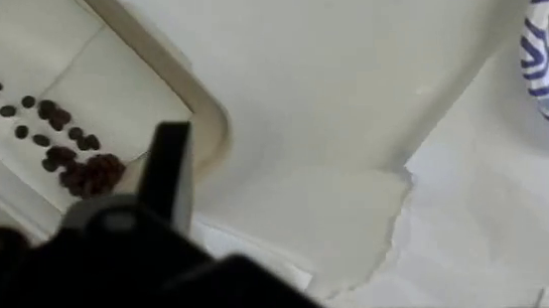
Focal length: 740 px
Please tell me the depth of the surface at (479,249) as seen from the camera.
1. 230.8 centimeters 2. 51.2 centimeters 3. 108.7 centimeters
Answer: 2
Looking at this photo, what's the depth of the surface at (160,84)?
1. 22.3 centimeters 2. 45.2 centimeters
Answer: 2
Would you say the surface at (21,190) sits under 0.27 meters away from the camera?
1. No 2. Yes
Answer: 1
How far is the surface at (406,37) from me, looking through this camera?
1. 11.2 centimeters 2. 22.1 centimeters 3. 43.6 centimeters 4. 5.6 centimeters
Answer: 3
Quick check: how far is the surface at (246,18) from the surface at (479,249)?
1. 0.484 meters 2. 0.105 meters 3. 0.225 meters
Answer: 3
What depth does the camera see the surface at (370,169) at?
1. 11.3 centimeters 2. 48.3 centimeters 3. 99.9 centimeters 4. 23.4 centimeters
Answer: 2
